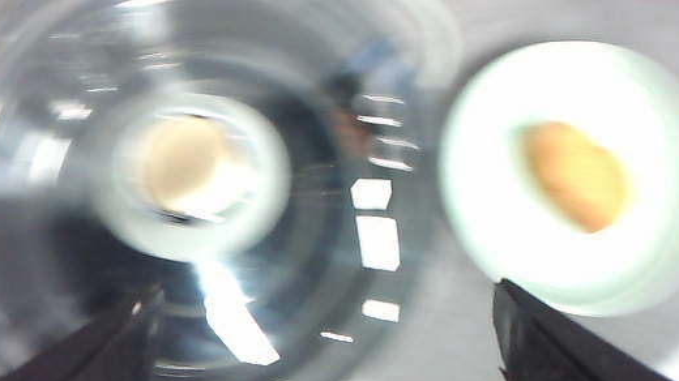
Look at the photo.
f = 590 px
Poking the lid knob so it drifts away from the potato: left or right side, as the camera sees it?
Right
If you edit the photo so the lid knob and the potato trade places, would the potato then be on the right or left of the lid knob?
Left
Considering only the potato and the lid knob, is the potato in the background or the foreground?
The background
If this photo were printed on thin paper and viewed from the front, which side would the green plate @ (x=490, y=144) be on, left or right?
Right
